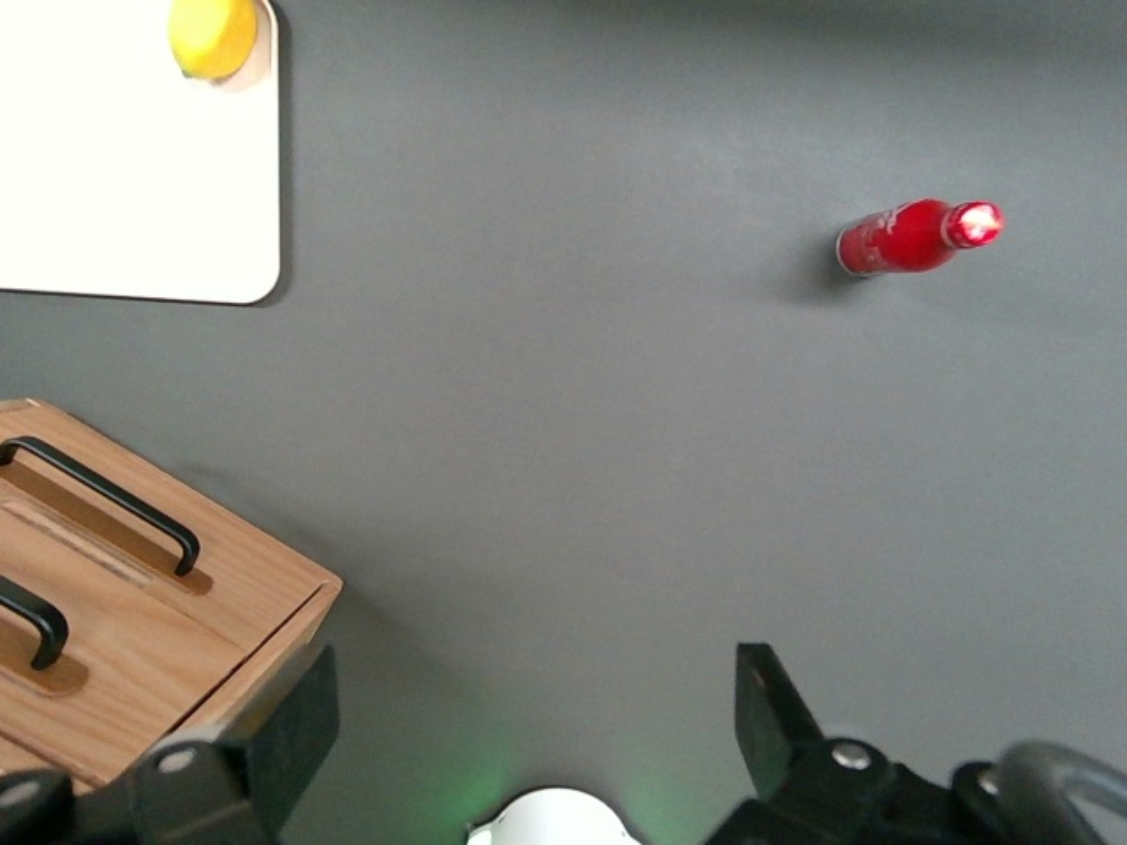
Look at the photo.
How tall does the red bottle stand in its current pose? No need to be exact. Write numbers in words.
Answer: Eighteen centimetres.
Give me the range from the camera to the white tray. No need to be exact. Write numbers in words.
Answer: Fifty-nine centimetres.
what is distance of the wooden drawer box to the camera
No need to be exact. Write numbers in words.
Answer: Forty-eight centimetres.
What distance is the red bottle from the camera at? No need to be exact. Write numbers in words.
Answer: Forty-six centimetres.
